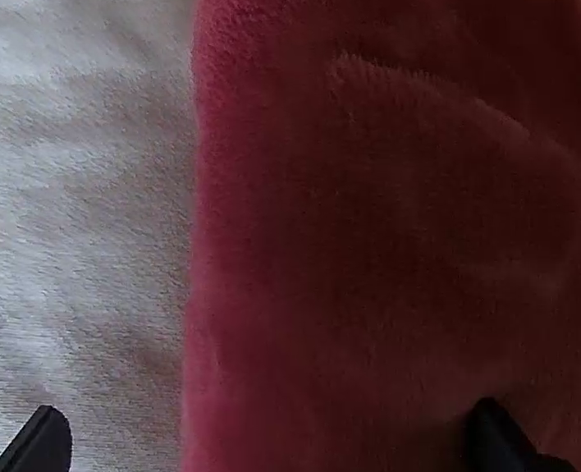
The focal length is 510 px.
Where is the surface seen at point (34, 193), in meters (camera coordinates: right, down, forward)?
(-0.097, -0.017, 0.176)

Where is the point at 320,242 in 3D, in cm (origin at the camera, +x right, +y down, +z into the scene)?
(0.6, 0.1, 9.5)

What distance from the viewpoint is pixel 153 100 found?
7.43 inches

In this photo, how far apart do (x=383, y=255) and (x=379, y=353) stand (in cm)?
1.9

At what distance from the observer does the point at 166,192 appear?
0.602 ft

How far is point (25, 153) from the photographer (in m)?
0.178

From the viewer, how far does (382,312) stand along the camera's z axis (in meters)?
0.097

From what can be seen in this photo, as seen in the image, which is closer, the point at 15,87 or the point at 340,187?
the point at 340,187

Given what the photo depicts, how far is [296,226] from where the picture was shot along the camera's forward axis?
94 millimetres

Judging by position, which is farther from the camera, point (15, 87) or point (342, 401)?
point (15, 87)

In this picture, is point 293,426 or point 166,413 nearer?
point 293,426

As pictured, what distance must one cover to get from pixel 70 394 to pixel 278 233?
11.7 centimetres

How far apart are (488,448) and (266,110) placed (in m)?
0.086

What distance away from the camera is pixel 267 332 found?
0.093 metres

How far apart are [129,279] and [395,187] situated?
0.112 m

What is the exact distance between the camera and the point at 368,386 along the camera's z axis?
96 mm

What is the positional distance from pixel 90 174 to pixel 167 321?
63 millimetres

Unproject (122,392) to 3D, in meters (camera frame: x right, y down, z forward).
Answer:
(-0.059, 0.055, 0.166)

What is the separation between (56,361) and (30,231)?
0.050 metres

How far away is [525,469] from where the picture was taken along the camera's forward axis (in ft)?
0.278

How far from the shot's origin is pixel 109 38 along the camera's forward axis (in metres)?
0.189
